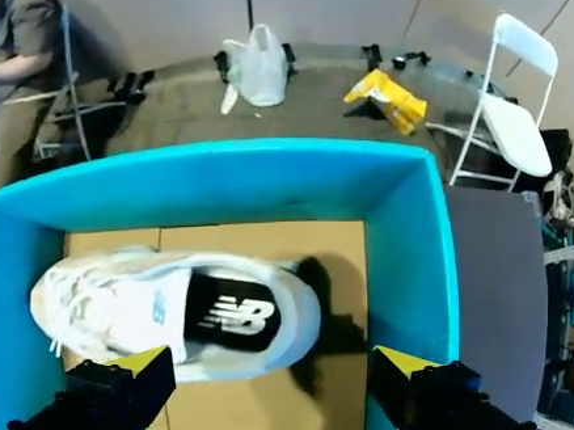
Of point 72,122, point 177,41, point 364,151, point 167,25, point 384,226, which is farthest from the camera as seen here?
point 72,122

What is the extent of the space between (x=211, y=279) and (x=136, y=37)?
1.36m

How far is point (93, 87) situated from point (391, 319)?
1.77 metres

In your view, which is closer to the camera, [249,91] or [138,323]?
[138,323]

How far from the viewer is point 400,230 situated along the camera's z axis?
191mm

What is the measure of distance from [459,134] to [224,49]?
47.30 inches

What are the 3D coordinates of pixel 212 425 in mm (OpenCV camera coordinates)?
(-73, 209, 210)

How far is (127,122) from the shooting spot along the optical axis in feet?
4.09

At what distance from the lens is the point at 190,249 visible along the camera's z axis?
0.26 metres

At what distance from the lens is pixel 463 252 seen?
285mm

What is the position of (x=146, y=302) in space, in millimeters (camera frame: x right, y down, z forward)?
(-94, 56, 160)

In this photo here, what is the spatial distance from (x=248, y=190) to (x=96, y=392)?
162 mm

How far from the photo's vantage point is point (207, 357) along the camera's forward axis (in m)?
0.17

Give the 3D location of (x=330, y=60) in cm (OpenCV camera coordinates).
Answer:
(25.6, -88.6, 139.2)

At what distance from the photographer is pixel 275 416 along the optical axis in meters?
0.22

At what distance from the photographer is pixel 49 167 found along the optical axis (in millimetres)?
1023

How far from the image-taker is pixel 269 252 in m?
0.27

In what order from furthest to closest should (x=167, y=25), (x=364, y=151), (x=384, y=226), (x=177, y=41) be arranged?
(x=177, y=41) → (x=167, y=25) → (x=384, y=226) → (x=364, y=151)

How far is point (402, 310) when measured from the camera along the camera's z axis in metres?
0.18

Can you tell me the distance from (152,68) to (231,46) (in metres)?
0.51

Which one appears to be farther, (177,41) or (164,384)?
(177,41)

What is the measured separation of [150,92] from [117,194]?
1463 mm

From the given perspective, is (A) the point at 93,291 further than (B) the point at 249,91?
No
